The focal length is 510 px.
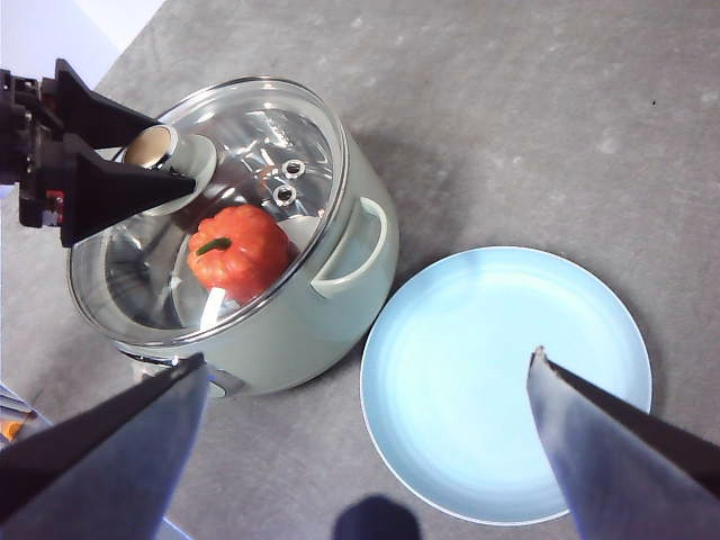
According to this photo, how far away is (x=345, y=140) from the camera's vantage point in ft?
1.194

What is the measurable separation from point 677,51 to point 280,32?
1.605 feet

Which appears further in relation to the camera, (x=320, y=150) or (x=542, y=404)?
(x=320, y=150)

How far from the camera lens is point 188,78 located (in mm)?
735

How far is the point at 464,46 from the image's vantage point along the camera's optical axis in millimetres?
558

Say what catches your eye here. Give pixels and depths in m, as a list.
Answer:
- pumpkin [237,250]: 0.394 m

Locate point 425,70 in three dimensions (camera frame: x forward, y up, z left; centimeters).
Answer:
(56.2, 21.9, -6.3)

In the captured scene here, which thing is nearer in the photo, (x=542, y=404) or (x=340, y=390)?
(x=542, y=404)

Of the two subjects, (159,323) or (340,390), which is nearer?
(159,323)

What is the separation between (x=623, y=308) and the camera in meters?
0.346

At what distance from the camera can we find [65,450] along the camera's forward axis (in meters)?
0.081

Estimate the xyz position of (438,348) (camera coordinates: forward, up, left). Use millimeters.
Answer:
(406, -64, -55)

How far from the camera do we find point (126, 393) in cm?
10.2

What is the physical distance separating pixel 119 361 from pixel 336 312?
288 mm

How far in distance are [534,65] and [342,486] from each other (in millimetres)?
430

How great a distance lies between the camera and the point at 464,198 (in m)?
0.466

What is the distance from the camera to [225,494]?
417 millimetres

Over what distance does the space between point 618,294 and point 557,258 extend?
0.051m
